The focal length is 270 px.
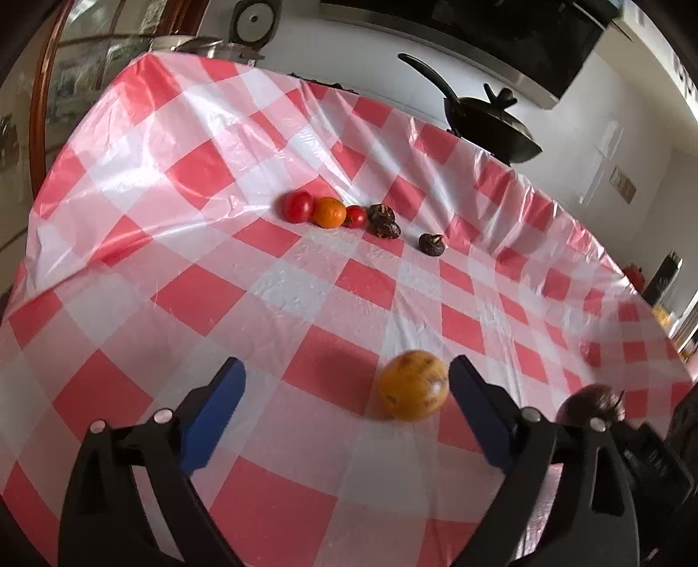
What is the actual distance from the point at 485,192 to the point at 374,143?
0.190m

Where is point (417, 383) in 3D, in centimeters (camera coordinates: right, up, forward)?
(3.9, -5.4, 14.2)

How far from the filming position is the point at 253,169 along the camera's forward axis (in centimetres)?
25.1

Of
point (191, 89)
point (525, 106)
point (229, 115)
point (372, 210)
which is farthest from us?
point (525, 106)

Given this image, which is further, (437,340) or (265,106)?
(265,106)

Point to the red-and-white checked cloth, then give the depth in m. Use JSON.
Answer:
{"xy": [279, 297], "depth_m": 0.209}

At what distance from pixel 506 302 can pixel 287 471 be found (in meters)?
0.374

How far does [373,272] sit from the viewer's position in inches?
11.23

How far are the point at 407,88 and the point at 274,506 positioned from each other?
3.581 ft

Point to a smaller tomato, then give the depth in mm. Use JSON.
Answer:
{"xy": [356, 216], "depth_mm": 334}

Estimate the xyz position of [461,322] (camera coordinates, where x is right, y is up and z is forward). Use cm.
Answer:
(12.4, -3.9, 27.2)

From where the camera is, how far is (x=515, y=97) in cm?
64.1

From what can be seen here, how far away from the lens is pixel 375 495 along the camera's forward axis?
0.116 meters

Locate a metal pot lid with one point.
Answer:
(205, 44)

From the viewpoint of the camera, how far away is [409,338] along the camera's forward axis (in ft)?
0.736

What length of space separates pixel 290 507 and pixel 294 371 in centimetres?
8.6

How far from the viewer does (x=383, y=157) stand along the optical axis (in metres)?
0.382

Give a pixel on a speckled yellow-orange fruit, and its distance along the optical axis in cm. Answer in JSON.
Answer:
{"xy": [413, 385], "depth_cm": 14.2}

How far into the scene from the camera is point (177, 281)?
0.180m

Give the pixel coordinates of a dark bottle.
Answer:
(663, 279)

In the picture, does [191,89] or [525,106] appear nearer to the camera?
[191,89]

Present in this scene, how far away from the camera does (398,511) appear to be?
110 mm

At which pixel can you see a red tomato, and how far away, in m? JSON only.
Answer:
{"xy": [298, 206], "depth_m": 0.292}
